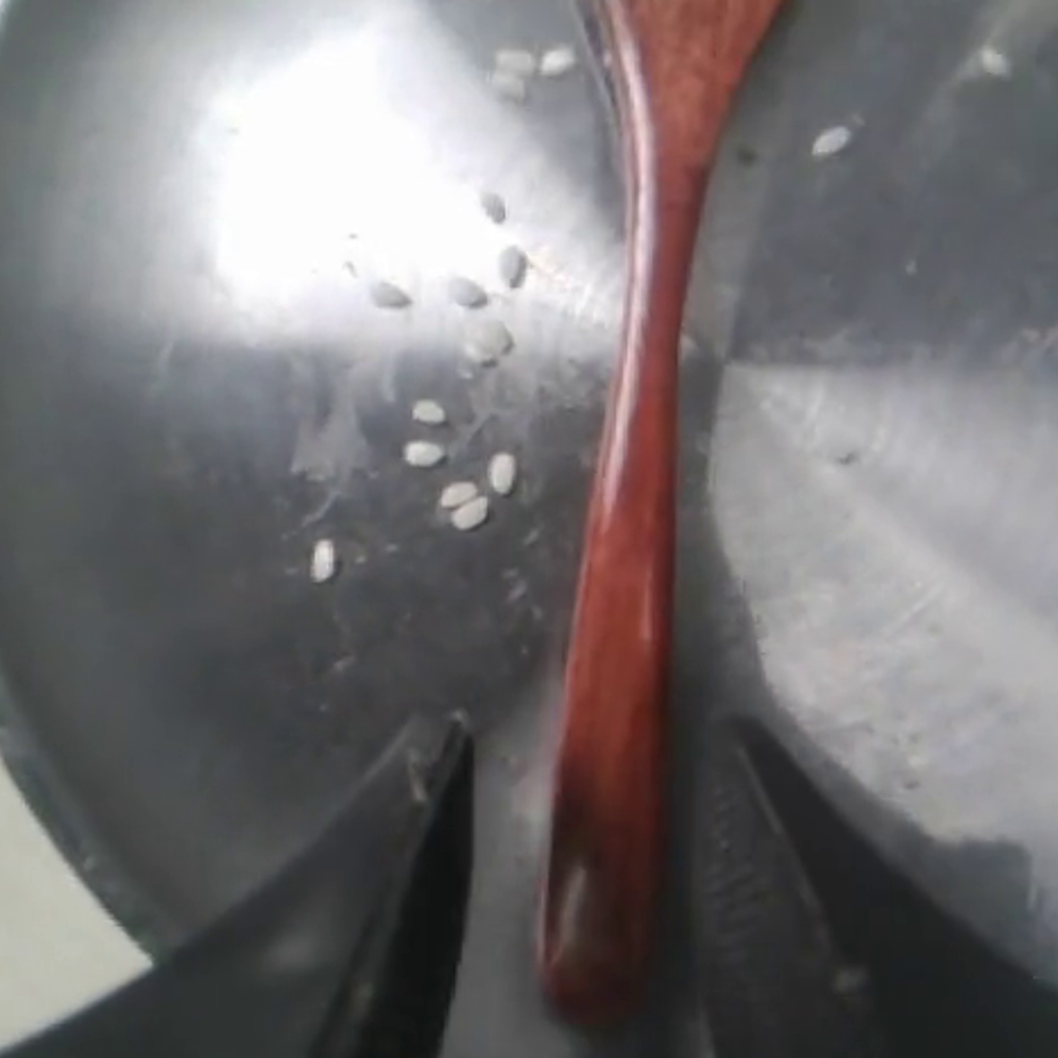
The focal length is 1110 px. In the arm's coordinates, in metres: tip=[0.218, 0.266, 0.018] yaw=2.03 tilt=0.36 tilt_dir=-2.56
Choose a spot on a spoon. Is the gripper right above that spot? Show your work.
Spoon: at (680, 50)
Where the gripper would land: (592, 769)
Error right in the image ≈ 0.009 m
Error up in the image ≈ 0.087 m
Image right, in the arm's axes = (cos(yaw), sin(yaw)) = (cos(2.03), sin(2.03)) = (-0.443, 0.896)
Image up, in the arm's axes = (-sin(yaw), cos(yaw)) = (-0.896, -0.443)
Move = error right × image right + error up × image up = 0.009 × (-0.443, 0.896) + 0.087 × (-0.896, -0.443) = (-0.082, -0.030) m
Goal = tip + move = (0.218, 0.266) + (-0.082, -0.030) = (0.136, 0.236) m
Length of the move = √((-0.082)² + (-0.030)²) = 0.087 m
Lined up (within 0.02 m)? 0.087 ≥ 0.02, so no
